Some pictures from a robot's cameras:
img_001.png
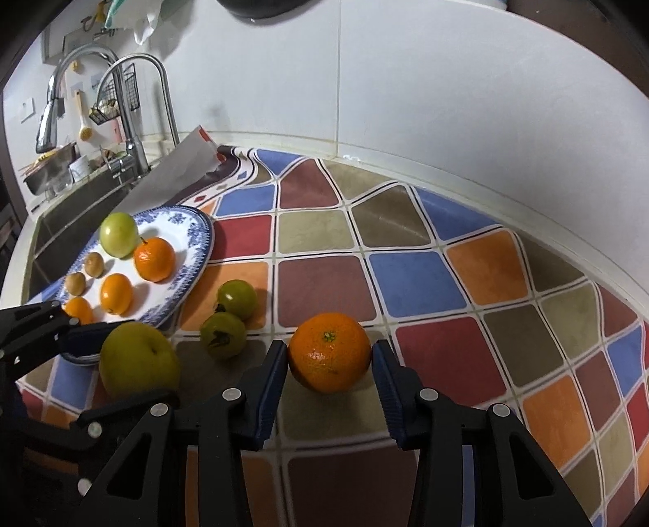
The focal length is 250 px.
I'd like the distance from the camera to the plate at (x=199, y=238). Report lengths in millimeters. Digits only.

224

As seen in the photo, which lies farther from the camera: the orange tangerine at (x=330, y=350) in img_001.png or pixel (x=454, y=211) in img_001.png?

pixel (x=454, y=211) in img_001.png

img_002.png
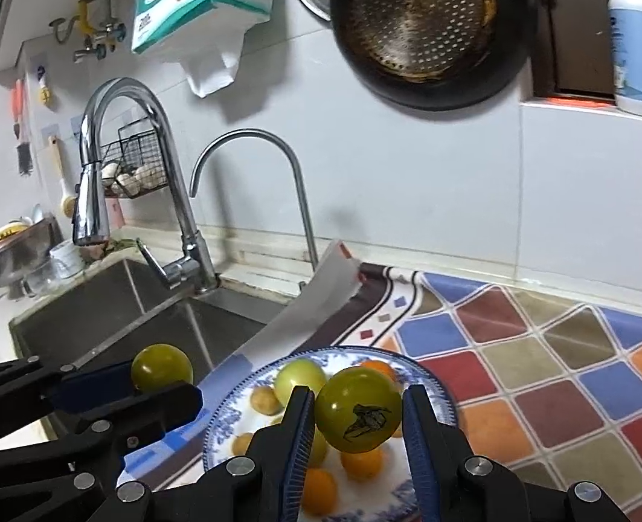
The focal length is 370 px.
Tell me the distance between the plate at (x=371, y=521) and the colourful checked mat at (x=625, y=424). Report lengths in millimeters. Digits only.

238

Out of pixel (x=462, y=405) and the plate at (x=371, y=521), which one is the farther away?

pixel (x=462, y=405)

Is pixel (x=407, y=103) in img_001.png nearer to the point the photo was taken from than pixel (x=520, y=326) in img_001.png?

No.

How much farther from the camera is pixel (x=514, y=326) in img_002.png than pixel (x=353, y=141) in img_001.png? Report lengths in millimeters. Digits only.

115

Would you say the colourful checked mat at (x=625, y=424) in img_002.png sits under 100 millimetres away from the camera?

No.

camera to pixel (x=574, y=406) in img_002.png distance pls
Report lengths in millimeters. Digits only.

260

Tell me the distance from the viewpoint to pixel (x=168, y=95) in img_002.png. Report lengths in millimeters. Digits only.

652

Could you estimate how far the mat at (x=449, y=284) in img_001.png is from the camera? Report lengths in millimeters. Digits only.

195

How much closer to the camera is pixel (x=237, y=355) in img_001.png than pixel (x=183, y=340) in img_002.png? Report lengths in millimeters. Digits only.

373

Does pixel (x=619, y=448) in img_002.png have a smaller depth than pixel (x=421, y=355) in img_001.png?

No.

